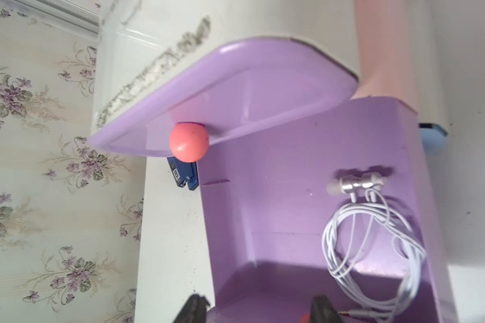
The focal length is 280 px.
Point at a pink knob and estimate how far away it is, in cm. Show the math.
Pixel: (188, 135)
Endpoints: (169, 142), (208, 142)
Apparent size = 208 - 169 = 39 px
True size ≈ 2.3 cm
Distance = focal length × true size / apparent size = 280 × 2.3 / 39 = 16.5 cm
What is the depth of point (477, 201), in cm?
21.4
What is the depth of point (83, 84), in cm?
66.7
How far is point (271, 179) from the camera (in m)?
0.267
